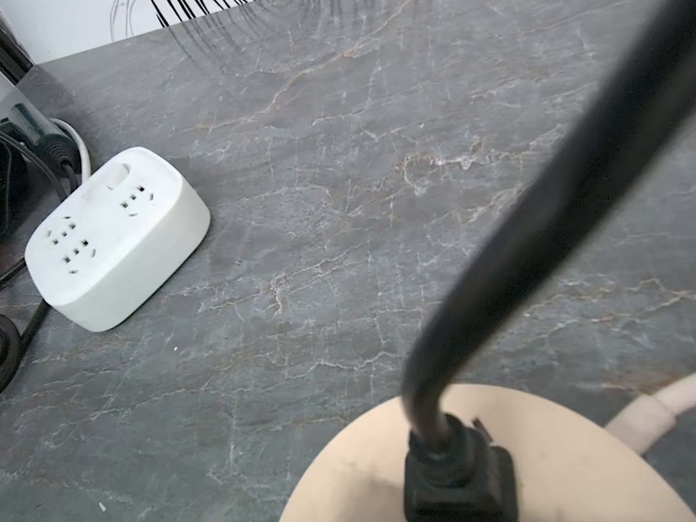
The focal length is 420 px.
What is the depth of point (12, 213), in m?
0.355
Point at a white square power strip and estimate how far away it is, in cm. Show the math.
Pixel: (122, 233)
Edges: (51, 304), (180, 175)
Span in pixels = sqrt((180 - 51)^2 + (304 - 175)^2) = 182 px
Actual span: about 9.3 cm
Distance = focal length * actual span / span in pixels = 420 * 9.3 / 182 = 21.5 cm
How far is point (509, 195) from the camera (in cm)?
18.6
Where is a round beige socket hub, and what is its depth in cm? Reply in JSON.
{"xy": [596, 501], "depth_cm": 9.4}
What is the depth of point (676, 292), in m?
0.140
